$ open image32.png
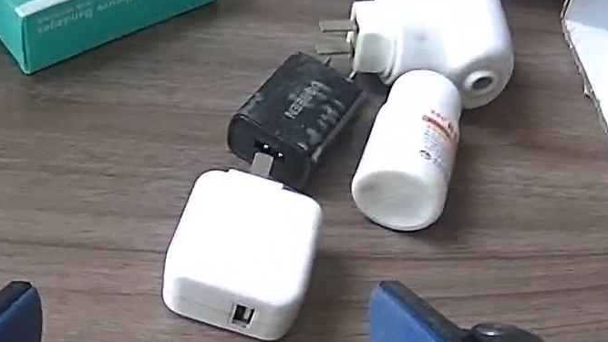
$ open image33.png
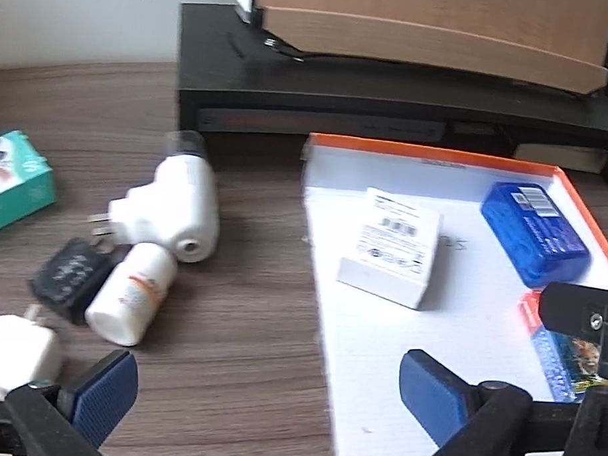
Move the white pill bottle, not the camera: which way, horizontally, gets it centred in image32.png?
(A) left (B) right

A

